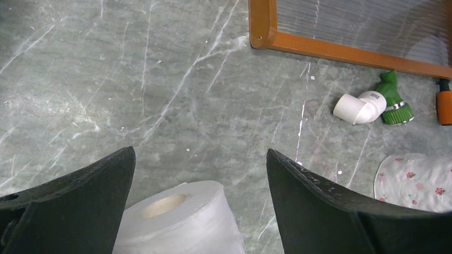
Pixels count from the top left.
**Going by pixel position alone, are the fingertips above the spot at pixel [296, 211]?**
yes

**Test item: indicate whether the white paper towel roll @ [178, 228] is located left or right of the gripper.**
left

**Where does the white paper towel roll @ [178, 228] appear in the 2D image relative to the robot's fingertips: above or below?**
below

